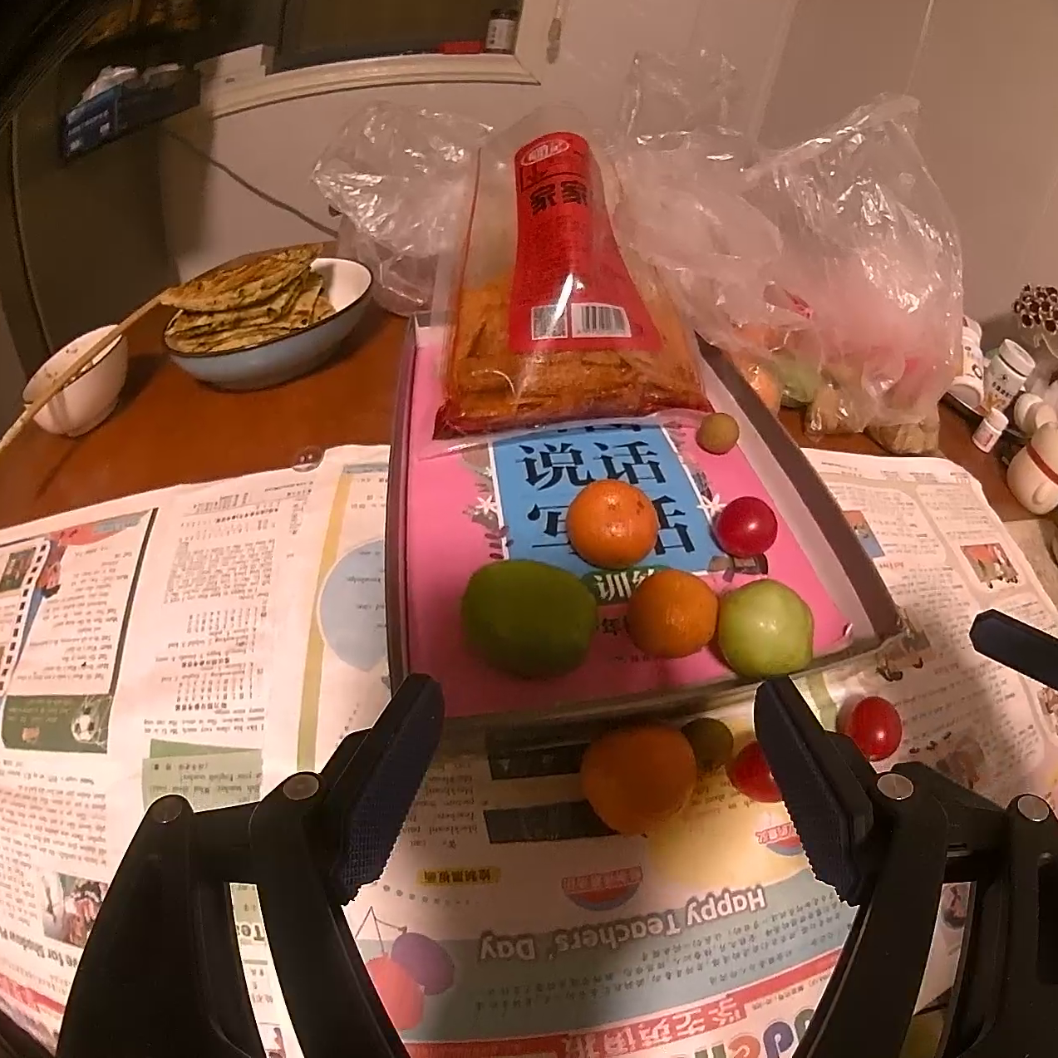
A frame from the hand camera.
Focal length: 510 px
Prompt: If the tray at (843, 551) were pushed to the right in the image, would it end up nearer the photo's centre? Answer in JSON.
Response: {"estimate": "no"}

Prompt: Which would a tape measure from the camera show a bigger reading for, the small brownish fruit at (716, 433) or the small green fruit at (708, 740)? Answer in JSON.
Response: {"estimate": "the small brownish fruit"}

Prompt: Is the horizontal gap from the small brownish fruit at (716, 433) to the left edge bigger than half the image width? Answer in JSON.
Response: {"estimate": "yes"}

